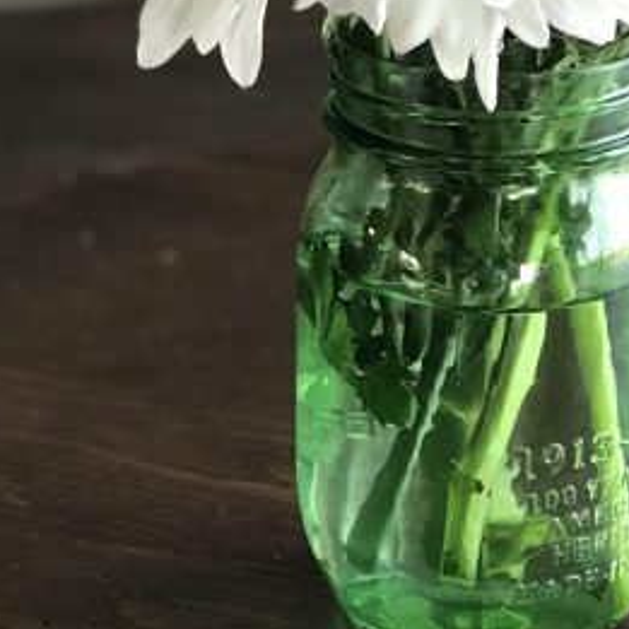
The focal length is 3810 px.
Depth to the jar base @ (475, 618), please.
It's about 819 mm away.

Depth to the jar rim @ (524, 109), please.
It's about 780 mm away.

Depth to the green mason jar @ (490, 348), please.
It's about 793 mm away.

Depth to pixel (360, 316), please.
It's about 797 mm away.

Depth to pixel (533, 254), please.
It's about 793 mm away.

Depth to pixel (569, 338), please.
It's about 801 mm away.

